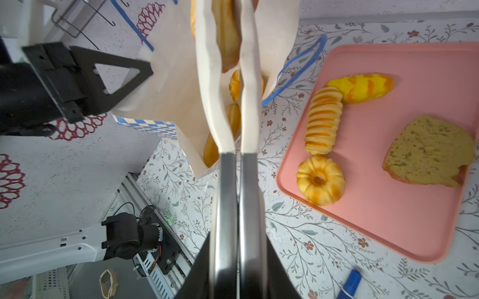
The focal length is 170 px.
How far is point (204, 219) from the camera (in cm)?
44.7
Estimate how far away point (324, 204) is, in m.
0.31
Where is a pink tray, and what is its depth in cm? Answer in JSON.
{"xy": [405, 215], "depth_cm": 27.3}
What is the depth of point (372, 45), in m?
0.39
